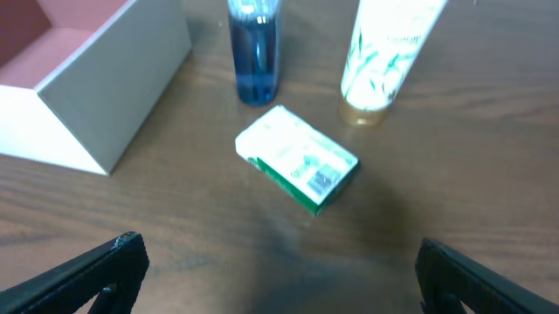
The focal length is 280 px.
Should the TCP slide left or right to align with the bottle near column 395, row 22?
Right.
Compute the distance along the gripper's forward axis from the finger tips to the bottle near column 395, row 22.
Around 136 millimetres to go.
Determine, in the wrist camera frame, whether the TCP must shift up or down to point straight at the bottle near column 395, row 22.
Nudge it up.
